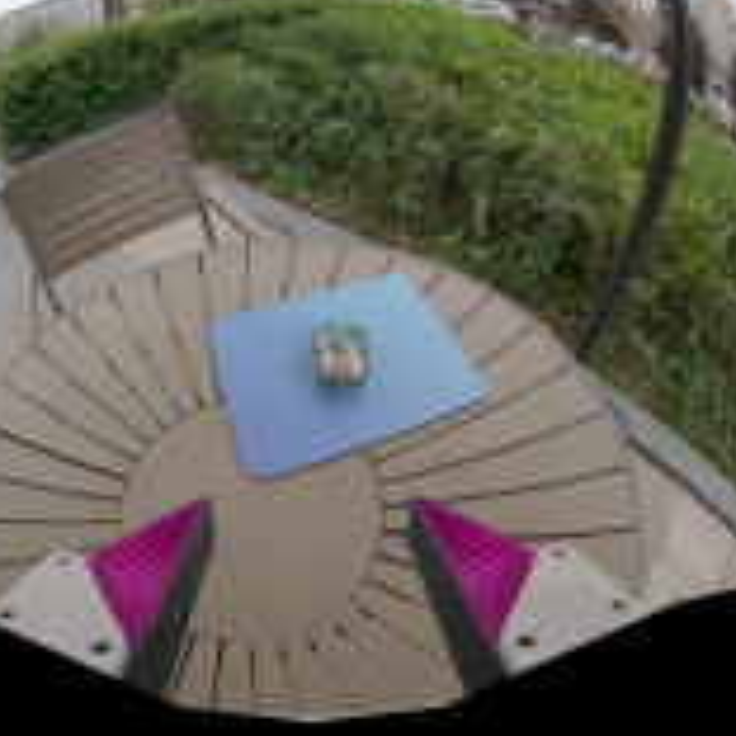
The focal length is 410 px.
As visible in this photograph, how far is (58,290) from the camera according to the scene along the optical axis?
160.9 cm

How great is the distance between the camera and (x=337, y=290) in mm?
515

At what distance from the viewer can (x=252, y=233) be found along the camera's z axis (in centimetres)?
81.3

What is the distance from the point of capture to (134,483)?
341mm

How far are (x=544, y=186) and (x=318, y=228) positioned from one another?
3.479ft

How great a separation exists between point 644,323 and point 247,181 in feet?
7.188

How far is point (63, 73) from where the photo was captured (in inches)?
67.98

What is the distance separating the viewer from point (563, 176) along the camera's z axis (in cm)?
121.9

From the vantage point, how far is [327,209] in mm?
1983

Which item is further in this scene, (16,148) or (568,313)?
(16,148)

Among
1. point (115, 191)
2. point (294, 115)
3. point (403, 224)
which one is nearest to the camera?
point (115, 191)

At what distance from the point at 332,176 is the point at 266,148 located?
447mm

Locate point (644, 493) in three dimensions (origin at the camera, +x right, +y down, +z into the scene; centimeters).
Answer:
(99.2, 44.5, 115.1)

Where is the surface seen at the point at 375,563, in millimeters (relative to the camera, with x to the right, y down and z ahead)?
(10, 164, 319)

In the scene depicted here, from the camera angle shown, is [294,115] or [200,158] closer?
[294,115]

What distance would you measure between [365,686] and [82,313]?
56.7 cm

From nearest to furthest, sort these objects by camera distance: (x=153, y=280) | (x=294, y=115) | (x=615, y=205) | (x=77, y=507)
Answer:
(x=77, y=507), (x=153, y=280), (x=615, y=205), (x=294, y=115)

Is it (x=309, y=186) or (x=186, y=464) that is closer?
(x=186, y=464)

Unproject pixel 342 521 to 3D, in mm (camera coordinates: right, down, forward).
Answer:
(-20, 133, 342)

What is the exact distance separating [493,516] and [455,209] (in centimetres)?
156.8

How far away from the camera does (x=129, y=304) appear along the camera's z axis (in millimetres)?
491

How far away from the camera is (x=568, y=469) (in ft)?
1.239

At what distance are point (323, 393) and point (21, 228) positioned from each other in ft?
2.886
